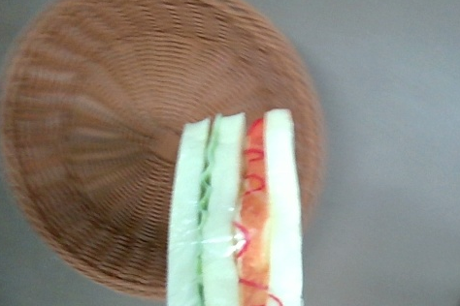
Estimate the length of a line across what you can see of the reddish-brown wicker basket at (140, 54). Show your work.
Physical size ≈ 28.9 cm
Edge pixels: (17, 198), (294, 50)
Apparent size = √((294 - 17)² + (198 - 50)²) = 314 px
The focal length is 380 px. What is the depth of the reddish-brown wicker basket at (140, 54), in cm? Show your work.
Depth = focal length · physical size / apparent size = 380 · 28.9 / 314 = 35.0 cm
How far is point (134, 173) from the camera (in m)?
0.386
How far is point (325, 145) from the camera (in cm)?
39.0
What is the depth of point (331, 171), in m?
0.396
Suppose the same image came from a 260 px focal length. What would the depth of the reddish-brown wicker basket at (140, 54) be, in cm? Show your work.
Depth = focal length · physical size / apparent size = 260 · 28.9 / 314 = 23.9 cm
